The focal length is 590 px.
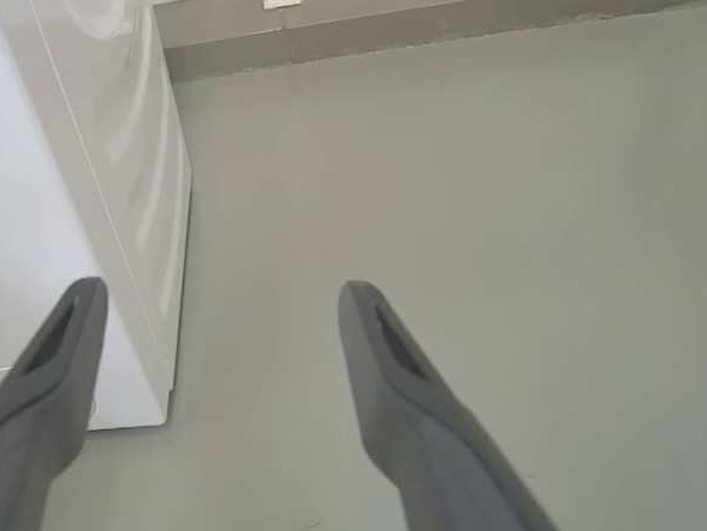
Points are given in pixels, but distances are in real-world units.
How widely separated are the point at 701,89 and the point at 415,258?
510mm

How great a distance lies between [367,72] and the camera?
100.8 centimetres

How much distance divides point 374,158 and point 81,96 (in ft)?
1.673

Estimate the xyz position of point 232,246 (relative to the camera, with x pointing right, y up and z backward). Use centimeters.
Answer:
(-14.6, 2.1, -71.5)

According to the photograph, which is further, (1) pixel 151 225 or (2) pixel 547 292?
(2) pixel 547 292

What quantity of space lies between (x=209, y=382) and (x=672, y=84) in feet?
2.506

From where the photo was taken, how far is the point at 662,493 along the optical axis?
51.2 centimetres

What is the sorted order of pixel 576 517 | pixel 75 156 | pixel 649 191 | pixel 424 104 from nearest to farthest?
pixel 75 156 → pixel 576 517 → pixel 649 191 → pixel 424 104

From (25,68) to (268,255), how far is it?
1.444 feet

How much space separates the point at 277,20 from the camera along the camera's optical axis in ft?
3.304

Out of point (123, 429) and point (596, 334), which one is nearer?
point (123, 429)

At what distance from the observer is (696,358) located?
0.596 metres

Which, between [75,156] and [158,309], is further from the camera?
[158,309]

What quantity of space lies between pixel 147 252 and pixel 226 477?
205 mm

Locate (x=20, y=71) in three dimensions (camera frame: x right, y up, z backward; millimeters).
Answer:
(-175, 103, -277)

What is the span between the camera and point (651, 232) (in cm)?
70.8

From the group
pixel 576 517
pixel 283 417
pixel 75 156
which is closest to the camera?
pixel 75 156

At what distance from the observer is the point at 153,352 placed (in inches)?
19.69

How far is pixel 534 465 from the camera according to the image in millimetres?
526

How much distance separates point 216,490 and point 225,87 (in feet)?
2.359

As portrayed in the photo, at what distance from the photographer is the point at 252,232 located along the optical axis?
73.3cm

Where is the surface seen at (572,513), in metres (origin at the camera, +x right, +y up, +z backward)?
(0.155, -0.179, -0.499)

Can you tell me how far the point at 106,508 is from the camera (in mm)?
491
